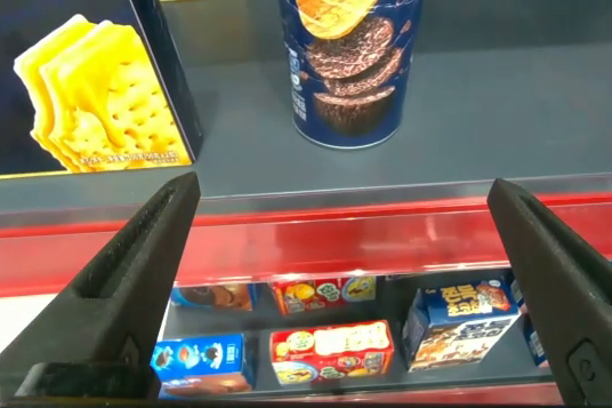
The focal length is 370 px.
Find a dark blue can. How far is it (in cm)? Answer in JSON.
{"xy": [347, 69], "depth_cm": 17.0}
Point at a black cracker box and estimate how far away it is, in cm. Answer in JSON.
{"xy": [63, 93], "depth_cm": 17.0}
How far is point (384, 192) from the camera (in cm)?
19.5
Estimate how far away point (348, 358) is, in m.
0.452
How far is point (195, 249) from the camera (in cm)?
19.3
